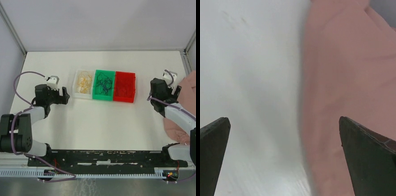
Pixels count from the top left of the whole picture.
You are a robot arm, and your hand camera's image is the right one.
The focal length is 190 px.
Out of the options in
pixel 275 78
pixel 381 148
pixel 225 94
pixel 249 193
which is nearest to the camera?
pixel 381 148

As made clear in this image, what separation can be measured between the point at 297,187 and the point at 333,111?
10.4cm

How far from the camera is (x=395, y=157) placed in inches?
3.03

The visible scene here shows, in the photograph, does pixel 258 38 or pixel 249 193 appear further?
pixel 258 38

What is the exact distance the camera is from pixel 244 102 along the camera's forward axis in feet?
0.815

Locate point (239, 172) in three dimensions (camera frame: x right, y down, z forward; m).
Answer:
(-0.070, 0.090, 0.227)

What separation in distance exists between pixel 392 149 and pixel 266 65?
0.694ft

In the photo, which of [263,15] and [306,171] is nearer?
[306,171]

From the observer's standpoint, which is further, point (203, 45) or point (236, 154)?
point (203, 45)

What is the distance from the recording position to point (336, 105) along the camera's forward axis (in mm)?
234

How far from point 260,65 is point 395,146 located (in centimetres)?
21.0

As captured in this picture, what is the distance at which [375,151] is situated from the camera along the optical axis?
9.3 cm

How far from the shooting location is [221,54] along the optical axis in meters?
0.257

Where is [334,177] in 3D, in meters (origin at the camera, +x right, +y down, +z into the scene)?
(0.041, 0.090, 0.222)

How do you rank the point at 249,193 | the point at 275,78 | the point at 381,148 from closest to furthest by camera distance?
the point at 381,148 → the point at 249,193 → the point at 275,78

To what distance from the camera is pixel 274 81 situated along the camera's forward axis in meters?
0.264

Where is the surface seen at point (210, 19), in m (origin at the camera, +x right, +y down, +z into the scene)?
(-0.125, -0.112, 0.266)

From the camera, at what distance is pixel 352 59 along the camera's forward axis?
24.0 centimetres

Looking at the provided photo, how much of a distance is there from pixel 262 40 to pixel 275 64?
0.041 m

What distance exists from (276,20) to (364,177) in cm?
25.2

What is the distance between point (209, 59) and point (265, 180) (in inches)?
6.84

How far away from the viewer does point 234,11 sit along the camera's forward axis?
0.277 meters

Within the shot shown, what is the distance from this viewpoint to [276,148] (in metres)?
0.244
